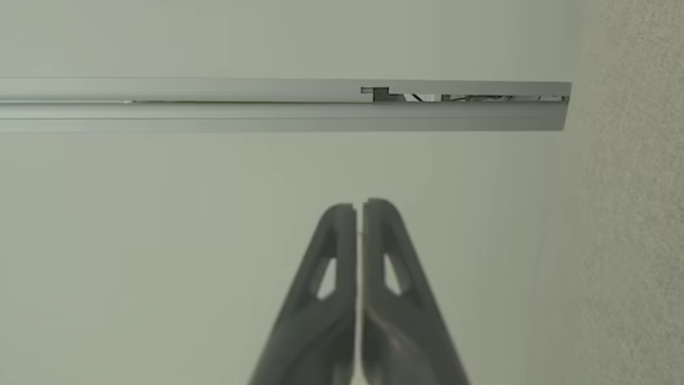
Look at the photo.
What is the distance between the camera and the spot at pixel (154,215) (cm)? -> 81 centimetres
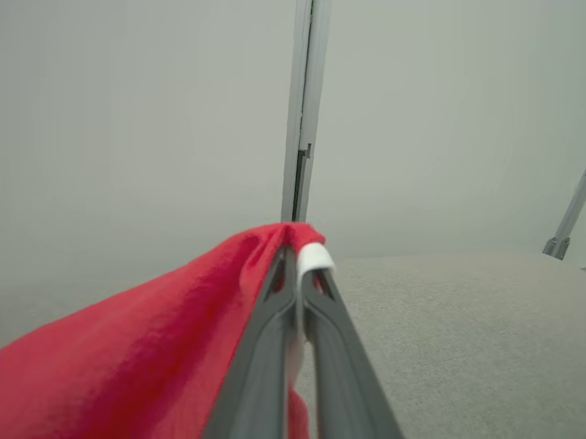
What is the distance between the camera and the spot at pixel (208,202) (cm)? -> 71 centimetres
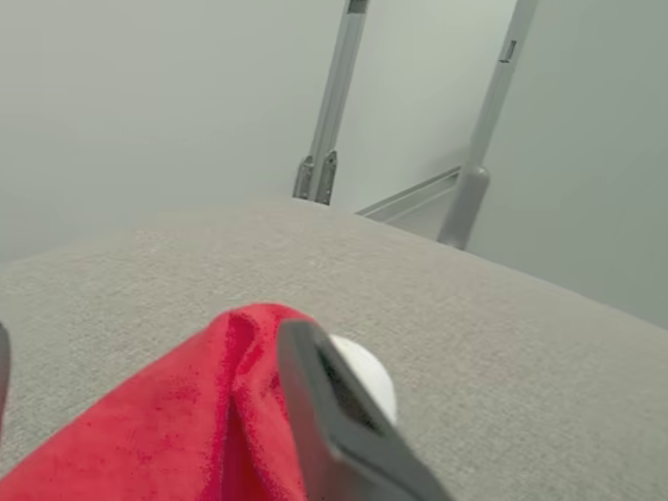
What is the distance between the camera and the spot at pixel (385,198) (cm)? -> 158 centimetres
